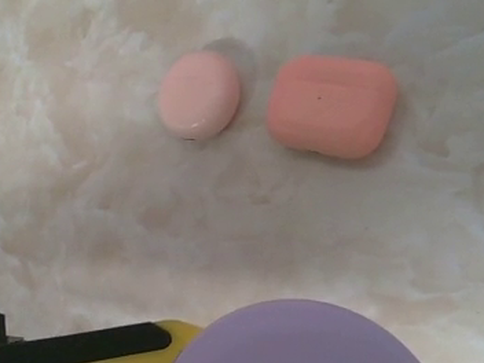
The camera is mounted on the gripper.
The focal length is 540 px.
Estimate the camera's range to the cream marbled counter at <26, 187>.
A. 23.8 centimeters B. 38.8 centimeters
B.
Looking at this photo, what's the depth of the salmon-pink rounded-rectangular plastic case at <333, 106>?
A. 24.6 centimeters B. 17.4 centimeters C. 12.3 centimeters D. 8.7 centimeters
A.
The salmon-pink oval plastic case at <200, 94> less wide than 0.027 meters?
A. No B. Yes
A.
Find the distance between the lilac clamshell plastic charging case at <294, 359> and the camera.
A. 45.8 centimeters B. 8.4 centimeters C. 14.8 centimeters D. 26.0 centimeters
B.
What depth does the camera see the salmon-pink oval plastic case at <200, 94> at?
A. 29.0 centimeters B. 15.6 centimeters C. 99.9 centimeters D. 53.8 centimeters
A.
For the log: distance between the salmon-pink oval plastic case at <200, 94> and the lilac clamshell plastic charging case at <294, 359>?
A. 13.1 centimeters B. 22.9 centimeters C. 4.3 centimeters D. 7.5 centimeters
B.
